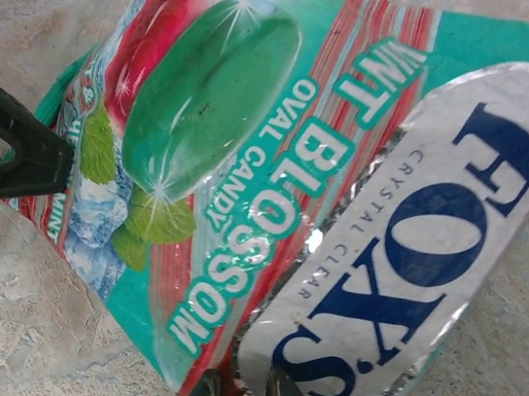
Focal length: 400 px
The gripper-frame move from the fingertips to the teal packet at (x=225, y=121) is 0.004m left, 0.058m up and 0.020m forward.
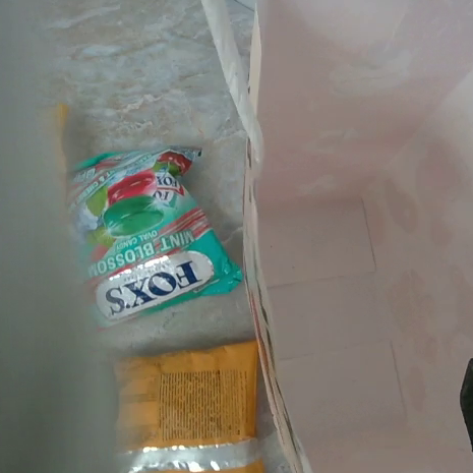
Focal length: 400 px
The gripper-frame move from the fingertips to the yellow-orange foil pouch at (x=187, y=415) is 0.073m left, 0.172m down and 0.131m forward.
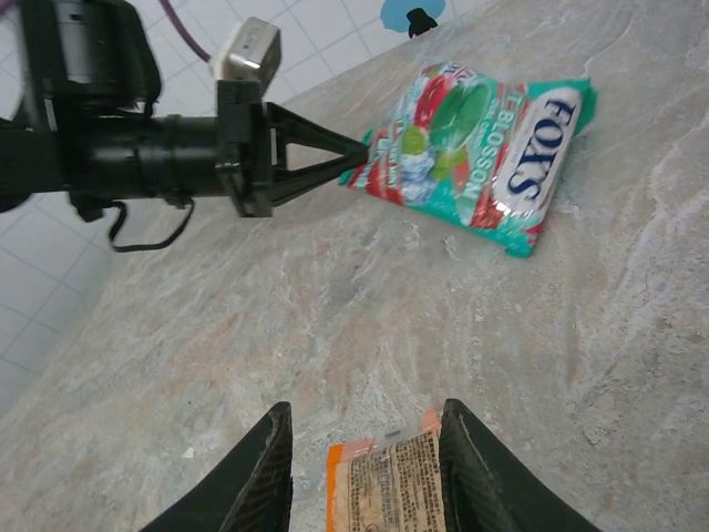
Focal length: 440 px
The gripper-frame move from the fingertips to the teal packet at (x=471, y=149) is 0.069m right, 0.018m up and 0.218m forward.
